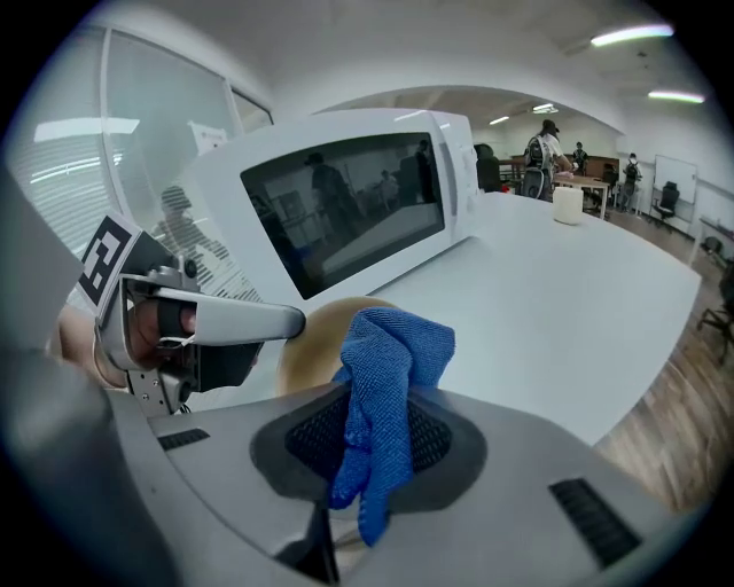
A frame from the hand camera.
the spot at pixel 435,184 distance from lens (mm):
243
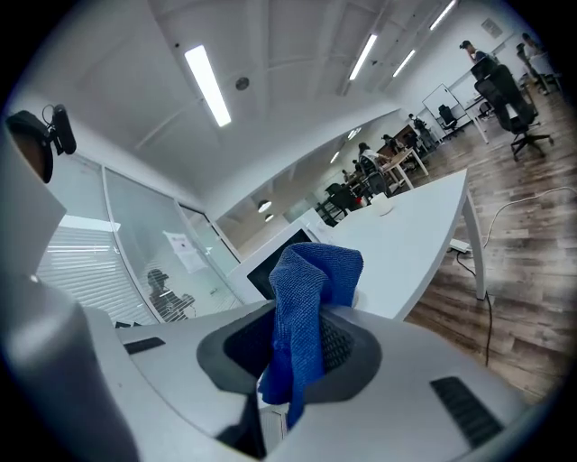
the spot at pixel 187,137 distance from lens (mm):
1805
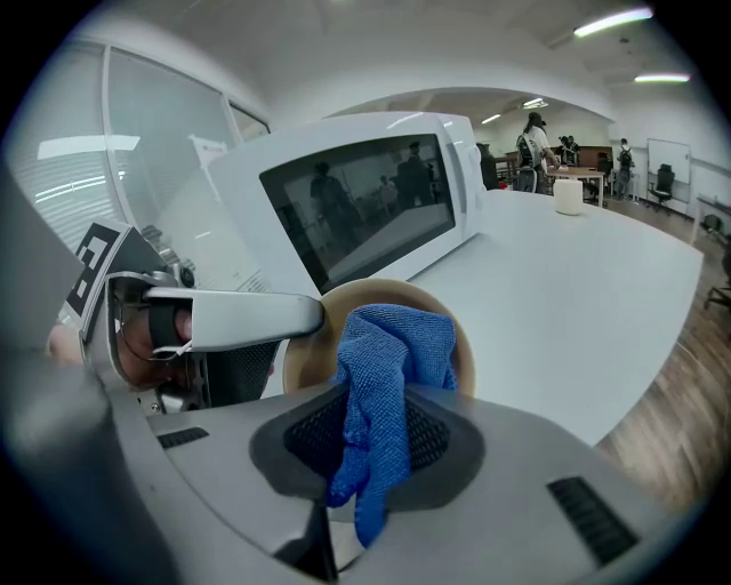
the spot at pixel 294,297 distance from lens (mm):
99
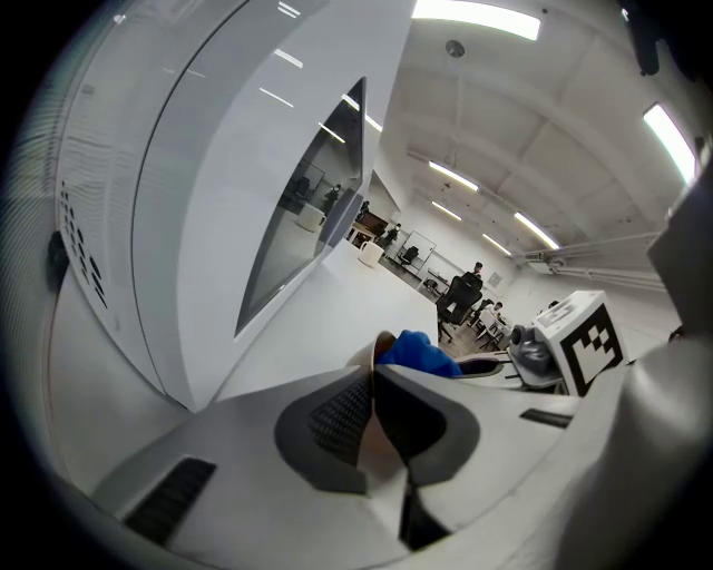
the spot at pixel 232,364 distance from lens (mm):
101
